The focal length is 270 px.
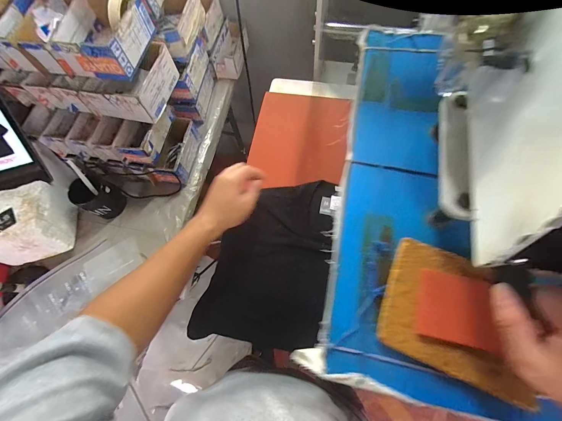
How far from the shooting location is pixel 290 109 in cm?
62.8

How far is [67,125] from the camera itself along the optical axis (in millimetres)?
644

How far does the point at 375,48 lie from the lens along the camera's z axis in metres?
0.510

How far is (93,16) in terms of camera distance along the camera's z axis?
57.0cm

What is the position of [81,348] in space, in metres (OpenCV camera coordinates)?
(-0.209, 0.145, 0.280)

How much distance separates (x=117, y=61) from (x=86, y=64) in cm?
7.1

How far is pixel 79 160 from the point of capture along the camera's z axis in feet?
2.187

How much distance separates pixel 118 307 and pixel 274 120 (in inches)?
18.55

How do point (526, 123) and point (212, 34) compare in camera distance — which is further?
point (212, 34)

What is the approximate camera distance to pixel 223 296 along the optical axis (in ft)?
1.635

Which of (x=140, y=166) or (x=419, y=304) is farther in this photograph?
(x=140, y=166)

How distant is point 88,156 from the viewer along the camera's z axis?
0.665 m

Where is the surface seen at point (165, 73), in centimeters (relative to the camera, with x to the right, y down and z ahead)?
(-25.5, -30.4, 59.1)

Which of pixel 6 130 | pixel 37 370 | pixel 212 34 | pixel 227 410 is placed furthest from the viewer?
pixel 212 34

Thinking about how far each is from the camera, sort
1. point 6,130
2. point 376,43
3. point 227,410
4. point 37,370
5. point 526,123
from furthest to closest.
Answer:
point 6,130 > point 376,43 > point 227,410 > point 37,370 > point 526,123

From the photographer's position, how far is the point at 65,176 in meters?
0.650

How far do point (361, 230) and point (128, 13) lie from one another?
1.880 ft

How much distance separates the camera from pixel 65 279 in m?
0.629

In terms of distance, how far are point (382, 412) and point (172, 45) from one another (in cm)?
154.5

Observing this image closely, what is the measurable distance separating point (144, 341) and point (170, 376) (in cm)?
58.8

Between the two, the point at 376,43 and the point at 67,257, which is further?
the point at 67,257

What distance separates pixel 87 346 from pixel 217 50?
0.815 m

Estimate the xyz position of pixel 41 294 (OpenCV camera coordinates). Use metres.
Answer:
(-0.557, 0.196, 0.621)
